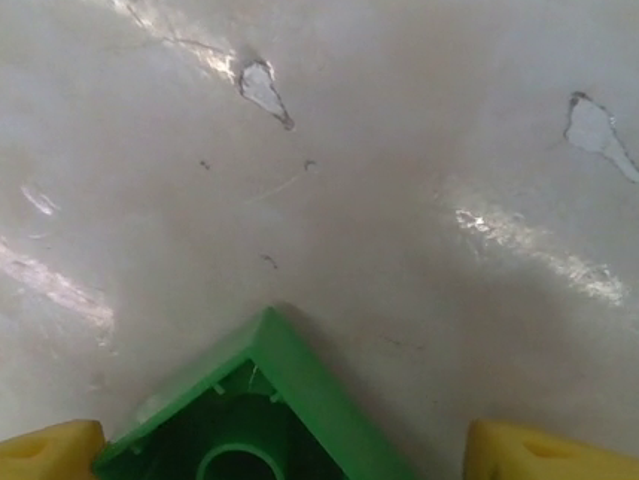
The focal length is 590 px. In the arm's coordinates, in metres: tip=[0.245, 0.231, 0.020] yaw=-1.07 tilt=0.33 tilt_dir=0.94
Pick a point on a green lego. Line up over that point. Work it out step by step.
Green lego: at (253, 439)
Spot straight below the gripper: (287, 450)
Error right in the image ≈ -0.003 m
Error up in the image ≈ 0.006 m
Image right, in the arm's axes = (cos(yaw), sin(yaw)) = (cos(-1.07), sin(-1.07)) = (0.480, -0.877)
Image up, in the arm's axes = (-sin(yaw), cos(yaw)) = (0.877, 0.480)
Move = error right × image right + error up × image up = -0.003 × (0.480, -0.877) + 0.006 × (0.877, 0.480) = (0.004, 0.006) m
Goal = tip + move = (0.245, 0.231) + (0.004, 0.006) = (0.249, 0.237) m
Length of the move = √(0.004² + 0.006²) = 0.007 m
Lined up to begin with (within 0.02 m)? 0.007 < 0.02, so yes
